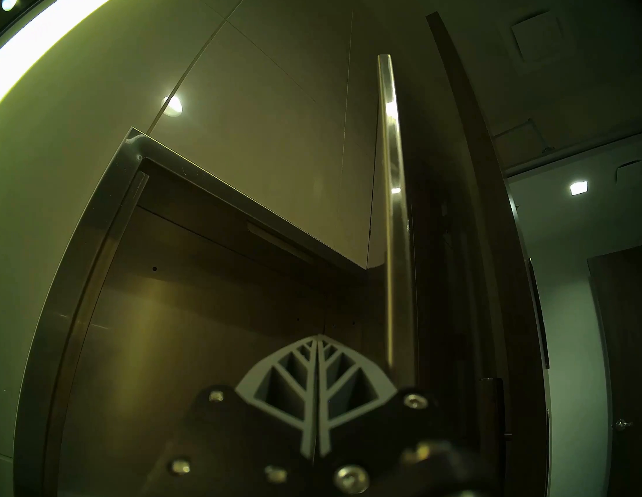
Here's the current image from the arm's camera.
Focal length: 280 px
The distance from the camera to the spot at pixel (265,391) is 8.6 cm.
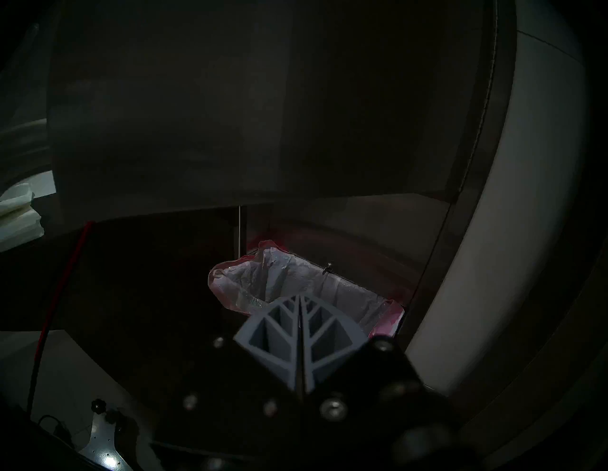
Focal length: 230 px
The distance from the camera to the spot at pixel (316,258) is 58.9 cm.
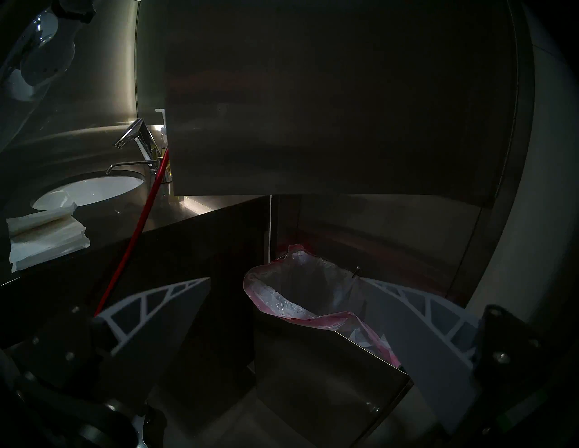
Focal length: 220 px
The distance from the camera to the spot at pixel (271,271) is 54.7 cm.
